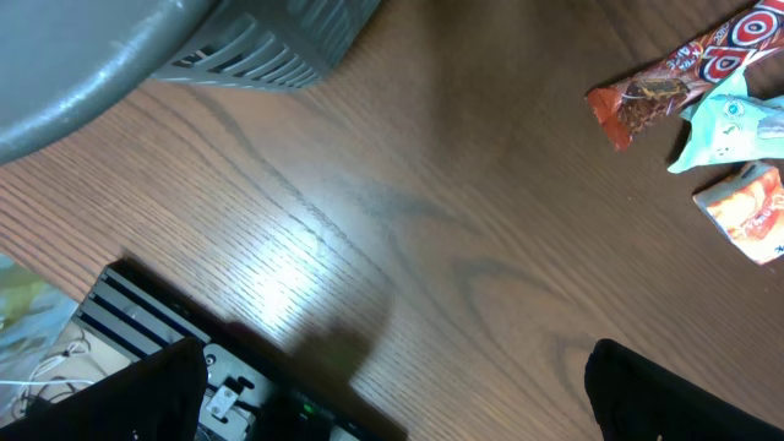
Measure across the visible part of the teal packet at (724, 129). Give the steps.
Physical size ≈ 5.7 cm
Opposite edges: (718, 85), (730, 162)
Size in pixels = √((730 - 718)² + (162 - 85)²) = 78 px
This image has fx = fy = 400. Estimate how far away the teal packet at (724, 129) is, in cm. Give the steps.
Distance = focal length · physical size / size in pixels = 400 · 5.7 / 78 = 29.2 cm
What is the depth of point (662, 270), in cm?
34.0
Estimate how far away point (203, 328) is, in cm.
33.5
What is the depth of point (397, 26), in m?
0.309
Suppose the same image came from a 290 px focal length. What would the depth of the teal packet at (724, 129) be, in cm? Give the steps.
Distance = focal length · physical size / size in pixels = 290 · 5.7 / 78 = 21.2 cm
